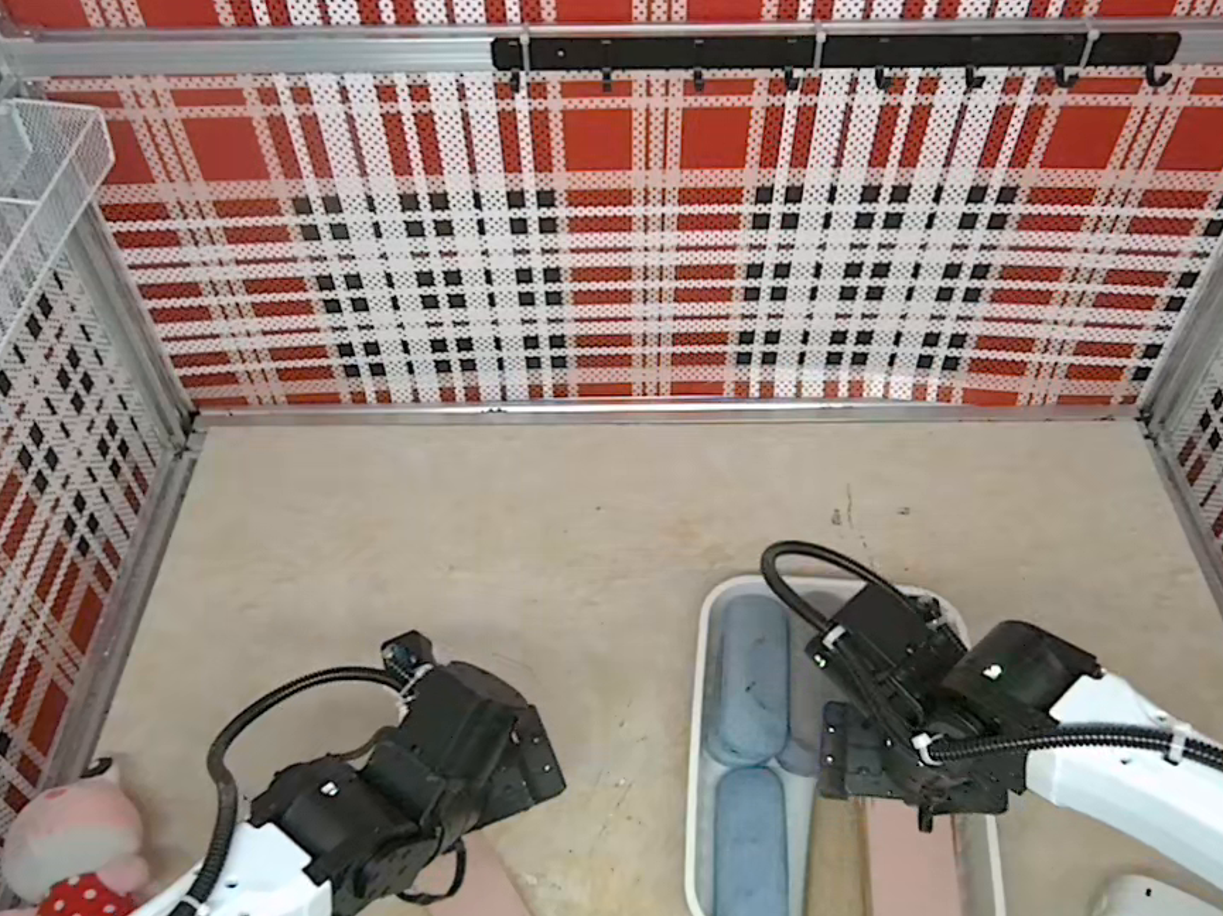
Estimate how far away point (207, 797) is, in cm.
93.4
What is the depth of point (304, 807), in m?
0.56
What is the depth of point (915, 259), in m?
1.14
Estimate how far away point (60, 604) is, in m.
1.03
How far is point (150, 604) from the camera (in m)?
1.08
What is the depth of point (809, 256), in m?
1.14
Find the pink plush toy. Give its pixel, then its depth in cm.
(58, 836), 83.5 cm
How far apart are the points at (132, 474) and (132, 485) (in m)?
0.01
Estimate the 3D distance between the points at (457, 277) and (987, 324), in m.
0.61
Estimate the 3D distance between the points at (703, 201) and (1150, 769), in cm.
74.8
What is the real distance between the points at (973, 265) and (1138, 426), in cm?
30.4
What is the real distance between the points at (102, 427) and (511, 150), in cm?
53.7
